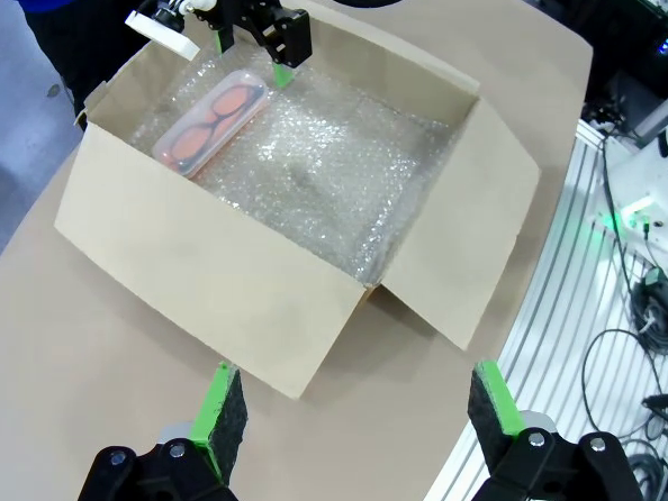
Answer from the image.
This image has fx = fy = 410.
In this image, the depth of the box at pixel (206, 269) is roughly 36 centimetres.
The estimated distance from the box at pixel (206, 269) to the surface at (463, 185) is 26 centimetres.
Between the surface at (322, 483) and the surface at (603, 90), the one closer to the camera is the surface at (322, 483).
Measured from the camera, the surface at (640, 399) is 57 centimetres away.
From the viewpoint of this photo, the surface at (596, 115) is 165 centimetres away.
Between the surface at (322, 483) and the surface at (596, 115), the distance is 205 centimetres.
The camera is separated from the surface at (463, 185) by 38 centimetres.
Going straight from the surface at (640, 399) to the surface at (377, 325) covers 58 centimetres.
